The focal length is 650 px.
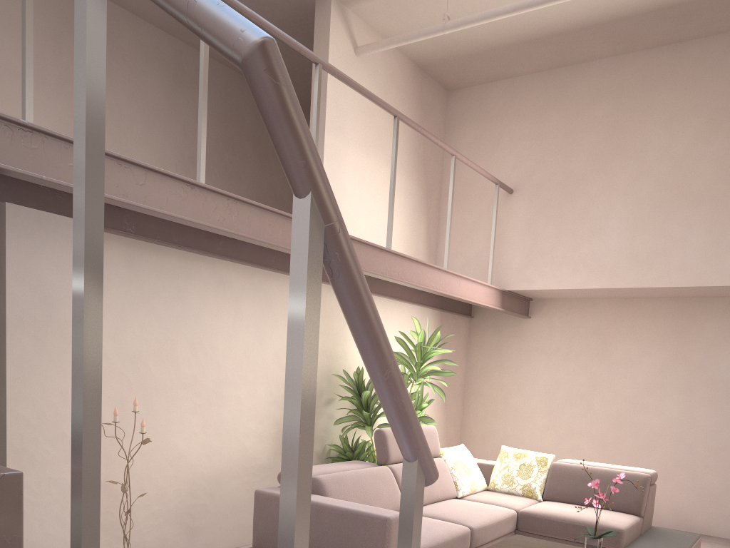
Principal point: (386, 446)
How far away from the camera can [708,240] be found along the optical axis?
5.41 metres

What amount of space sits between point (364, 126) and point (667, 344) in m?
3.48

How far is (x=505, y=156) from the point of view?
6362 millimetres

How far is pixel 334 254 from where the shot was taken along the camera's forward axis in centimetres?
87

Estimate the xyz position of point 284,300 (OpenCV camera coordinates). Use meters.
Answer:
(-0.78, -1.10, 4.88)

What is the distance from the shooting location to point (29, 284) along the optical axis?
3.15m

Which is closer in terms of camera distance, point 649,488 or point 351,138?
point 649,488

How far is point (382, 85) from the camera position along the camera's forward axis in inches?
226

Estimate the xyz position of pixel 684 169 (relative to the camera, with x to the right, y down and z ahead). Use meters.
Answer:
(2.52, -2.35, 5.49)

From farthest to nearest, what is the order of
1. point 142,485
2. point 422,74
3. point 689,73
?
point 422,74 > point 689,73 > point 142,485

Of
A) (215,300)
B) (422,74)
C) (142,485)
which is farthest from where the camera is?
(422,74)

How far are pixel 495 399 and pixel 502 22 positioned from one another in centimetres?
358

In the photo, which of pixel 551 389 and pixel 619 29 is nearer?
pixel 619 29

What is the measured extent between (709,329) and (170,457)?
4.94 meters

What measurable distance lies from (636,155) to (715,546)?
3.52 meters

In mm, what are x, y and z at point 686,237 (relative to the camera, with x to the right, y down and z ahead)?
(2550, -1778, 5507)

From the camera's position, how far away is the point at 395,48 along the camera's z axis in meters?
5.83

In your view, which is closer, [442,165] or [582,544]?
[582,544]

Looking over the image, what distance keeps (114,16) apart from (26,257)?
3563mm

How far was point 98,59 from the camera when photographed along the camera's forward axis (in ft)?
2.98

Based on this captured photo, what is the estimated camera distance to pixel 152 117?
580 cm

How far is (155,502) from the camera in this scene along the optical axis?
162 inches

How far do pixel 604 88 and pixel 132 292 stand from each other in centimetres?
461
